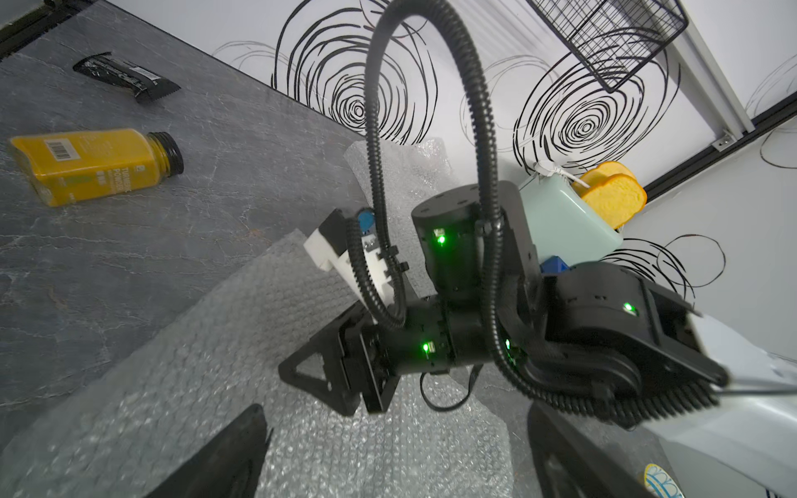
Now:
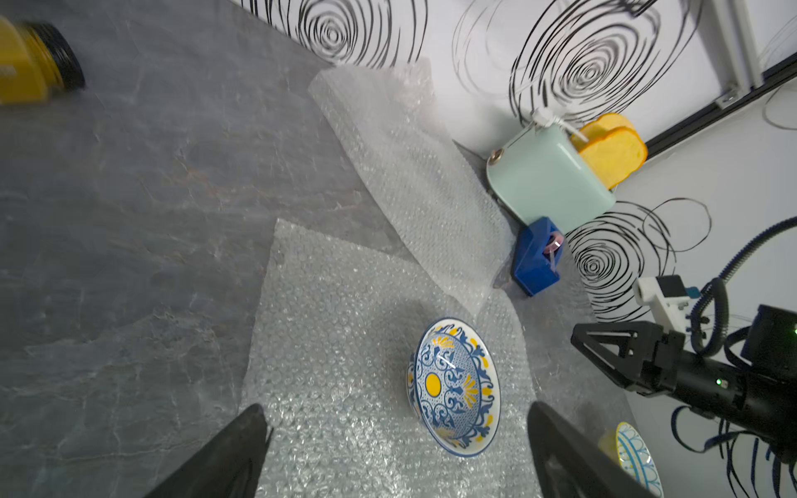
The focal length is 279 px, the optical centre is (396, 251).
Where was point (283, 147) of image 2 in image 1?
[320, 206]
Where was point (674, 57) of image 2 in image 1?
[663, 111]
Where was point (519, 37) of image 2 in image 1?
[518, 103]
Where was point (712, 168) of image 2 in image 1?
[718, 206]
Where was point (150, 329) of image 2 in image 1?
[221, 358]
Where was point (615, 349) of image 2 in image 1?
hidden
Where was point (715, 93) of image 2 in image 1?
[710, 138]
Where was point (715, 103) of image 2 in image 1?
[712, 147]
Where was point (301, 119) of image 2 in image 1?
[334, 182]
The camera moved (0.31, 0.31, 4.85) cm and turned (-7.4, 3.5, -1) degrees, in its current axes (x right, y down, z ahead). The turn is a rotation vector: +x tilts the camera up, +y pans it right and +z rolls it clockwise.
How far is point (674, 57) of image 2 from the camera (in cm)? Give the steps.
Match in image 1: (663, 111)
Lens distortion: small, but non-square pixels can throw off triangulation
Estimated depth ~ 51.5 cm
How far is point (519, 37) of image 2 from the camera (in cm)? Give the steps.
Match in image 1: (518, 103)
Lens distortion: small, but non-square pixels can throw off triangulation
Estimated depth ~ 47.8 cm
